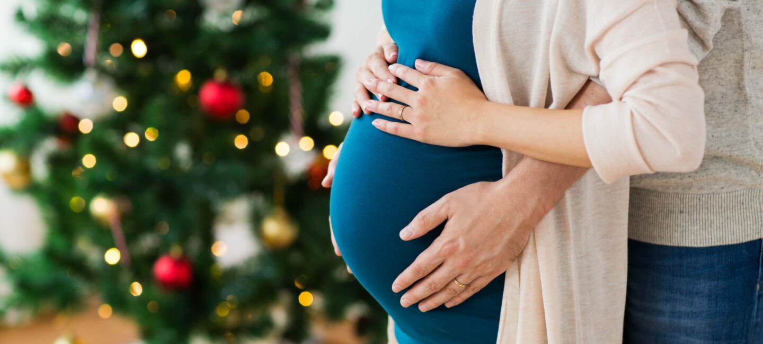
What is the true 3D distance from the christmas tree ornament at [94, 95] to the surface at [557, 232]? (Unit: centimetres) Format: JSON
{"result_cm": 84.6}
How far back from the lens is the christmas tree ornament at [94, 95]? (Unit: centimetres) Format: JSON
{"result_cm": 127.9}
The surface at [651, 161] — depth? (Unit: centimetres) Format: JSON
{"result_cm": 62.4}
